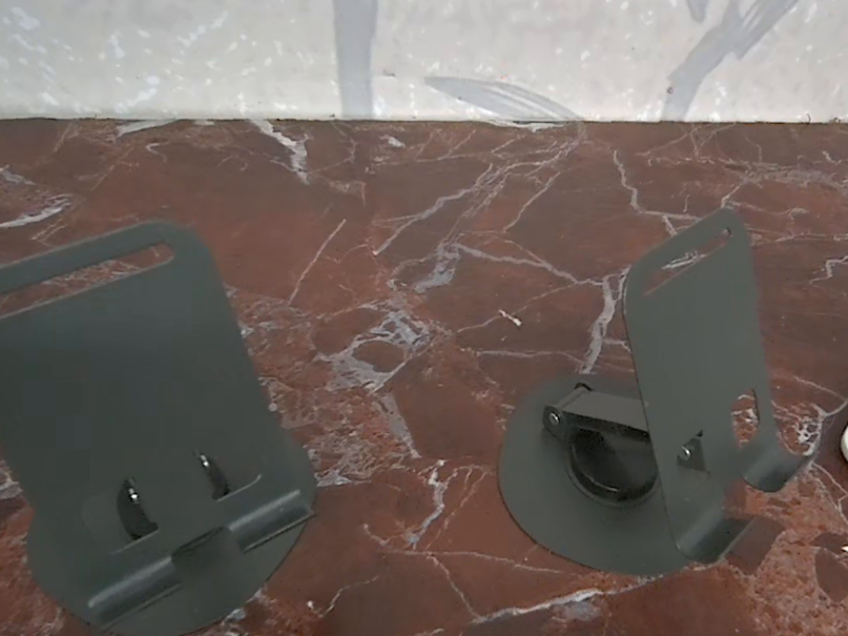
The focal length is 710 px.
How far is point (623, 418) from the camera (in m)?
0.235
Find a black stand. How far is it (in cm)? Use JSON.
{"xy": [110, 383], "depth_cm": 17.2}
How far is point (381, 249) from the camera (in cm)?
32.7
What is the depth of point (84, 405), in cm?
17.0
